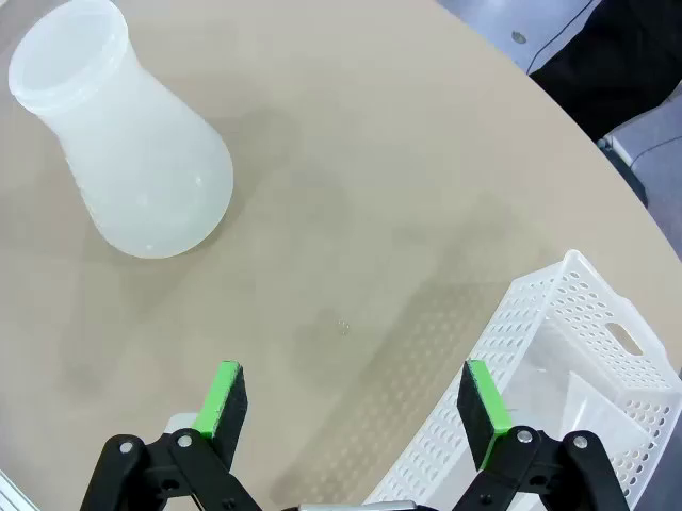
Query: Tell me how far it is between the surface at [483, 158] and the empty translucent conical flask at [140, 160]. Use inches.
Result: 10.3 in
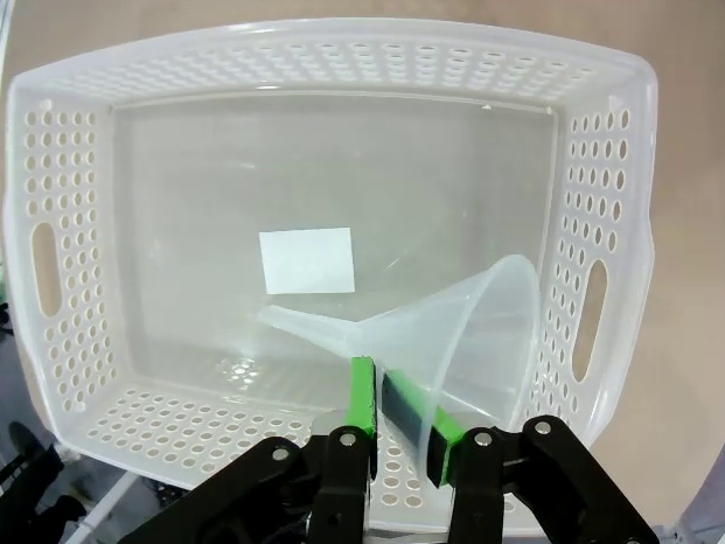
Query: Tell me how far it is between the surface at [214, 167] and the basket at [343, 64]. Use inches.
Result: 3.9 in
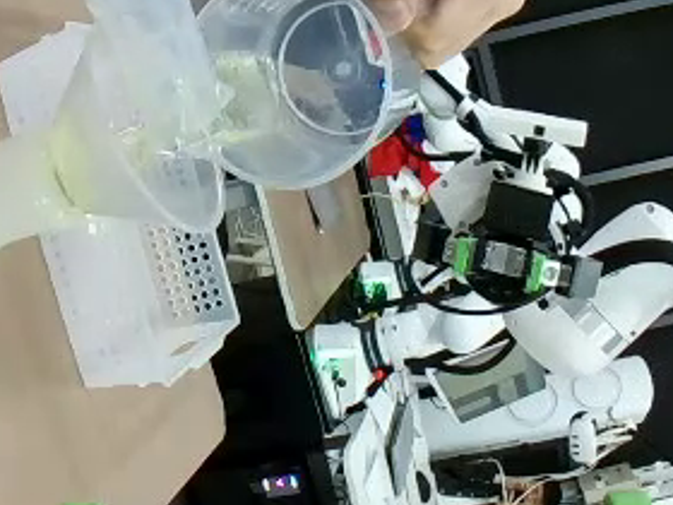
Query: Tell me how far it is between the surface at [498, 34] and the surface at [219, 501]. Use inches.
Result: 120.4 in
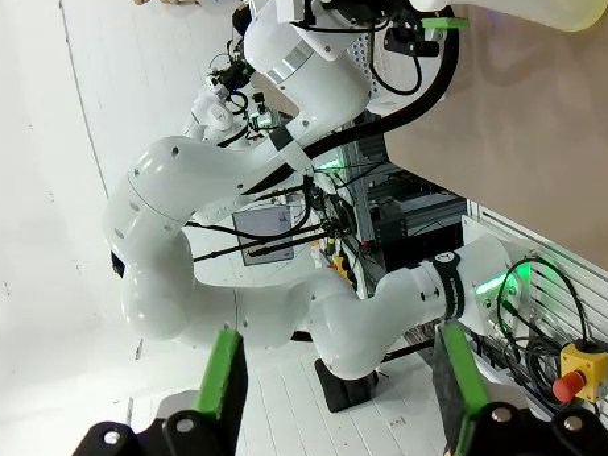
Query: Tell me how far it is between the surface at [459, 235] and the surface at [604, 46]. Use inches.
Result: 85.1 in
